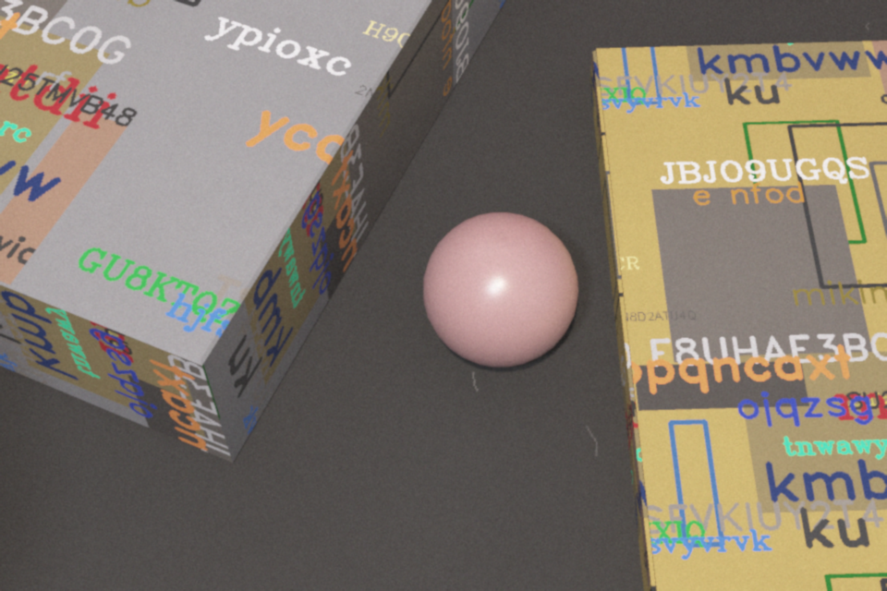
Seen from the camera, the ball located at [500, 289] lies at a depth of 13.4 in.
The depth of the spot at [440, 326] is 13.9 in.
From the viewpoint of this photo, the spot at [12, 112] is 14.0 in away.
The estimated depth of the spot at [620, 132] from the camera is 15.6 in.
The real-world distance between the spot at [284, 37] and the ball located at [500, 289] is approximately 3.6 in.
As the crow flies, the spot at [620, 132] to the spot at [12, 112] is 6.5 in.
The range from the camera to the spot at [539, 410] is 14.3 in.
